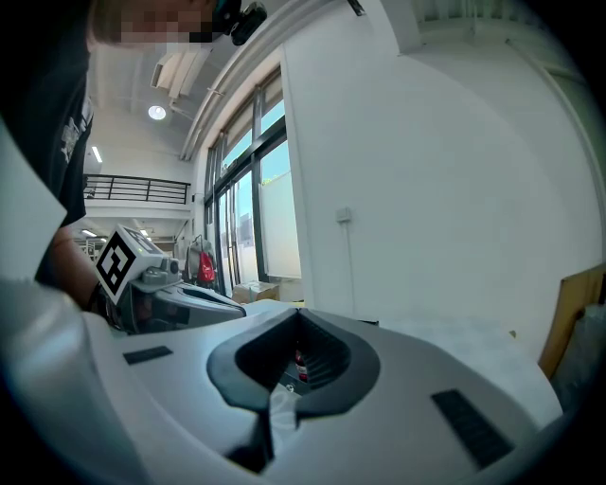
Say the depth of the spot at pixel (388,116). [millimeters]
approx. 621 mm
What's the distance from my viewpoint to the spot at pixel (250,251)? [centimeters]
approx. 201.7 cm
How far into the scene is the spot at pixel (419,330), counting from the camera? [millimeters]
approx. 344 mm
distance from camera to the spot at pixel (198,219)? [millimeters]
approx. 3290 mm
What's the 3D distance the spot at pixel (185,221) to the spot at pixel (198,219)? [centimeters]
approx. 114.0 cm
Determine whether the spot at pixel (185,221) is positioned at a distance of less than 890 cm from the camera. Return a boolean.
true
